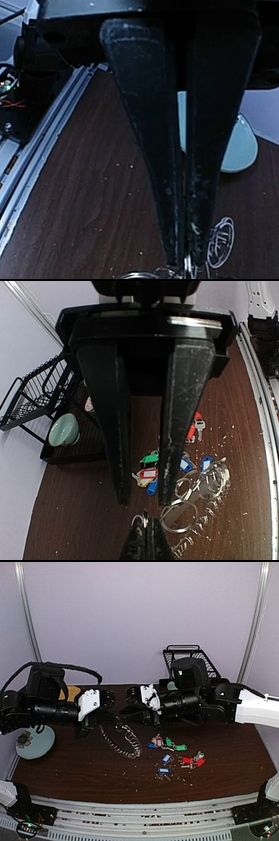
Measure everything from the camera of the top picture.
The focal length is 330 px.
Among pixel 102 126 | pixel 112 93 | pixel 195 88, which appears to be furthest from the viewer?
pixel 112 93

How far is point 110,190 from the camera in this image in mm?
469

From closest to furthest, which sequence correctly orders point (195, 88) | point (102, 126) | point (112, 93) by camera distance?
point (195, 88), point (102, 126), point (112, 93)

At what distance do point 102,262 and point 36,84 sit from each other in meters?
0.27

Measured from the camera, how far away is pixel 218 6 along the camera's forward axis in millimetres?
87

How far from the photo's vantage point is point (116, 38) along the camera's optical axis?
0.09m

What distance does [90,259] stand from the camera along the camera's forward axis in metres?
0.39

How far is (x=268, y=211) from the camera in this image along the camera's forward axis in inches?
21.25

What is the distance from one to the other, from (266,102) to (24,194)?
535 millimetres

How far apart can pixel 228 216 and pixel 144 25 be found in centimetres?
46.6

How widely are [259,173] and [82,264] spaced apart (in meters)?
0.38

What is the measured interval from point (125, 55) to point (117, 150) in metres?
0.43

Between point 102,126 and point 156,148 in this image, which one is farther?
point 102,126

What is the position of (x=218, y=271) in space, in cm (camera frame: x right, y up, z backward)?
(10.7, -19.2, -43.6)

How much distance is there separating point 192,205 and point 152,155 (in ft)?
0.06

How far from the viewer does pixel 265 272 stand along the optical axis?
45.5cm

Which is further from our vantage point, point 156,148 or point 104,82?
point 104,82

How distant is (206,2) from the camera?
88 mm

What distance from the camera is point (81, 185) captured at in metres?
0.46

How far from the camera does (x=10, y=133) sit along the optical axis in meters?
0.46

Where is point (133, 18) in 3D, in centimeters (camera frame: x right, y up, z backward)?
(-0.2, 3.5, -9.1)

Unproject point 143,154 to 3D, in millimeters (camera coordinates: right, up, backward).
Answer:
(1, -4, -96)
